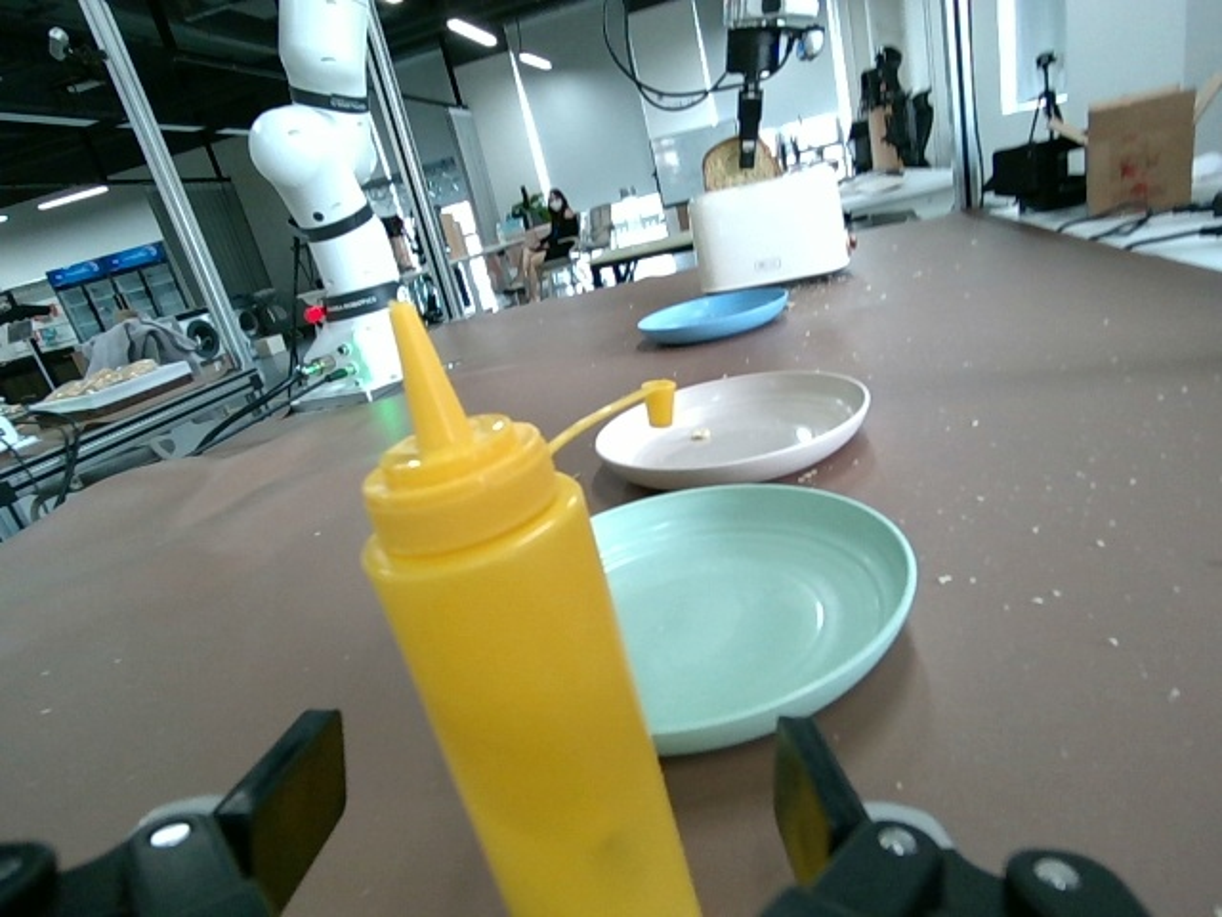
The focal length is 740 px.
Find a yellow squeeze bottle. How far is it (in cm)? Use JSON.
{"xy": [482, 553], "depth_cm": 13.7}
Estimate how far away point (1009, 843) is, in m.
0.205
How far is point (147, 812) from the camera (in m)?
0.306
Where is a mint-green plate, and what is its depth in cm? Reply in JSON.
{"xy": [760, 597], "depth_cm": 34.4}
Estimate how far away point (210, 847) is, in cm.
10.3
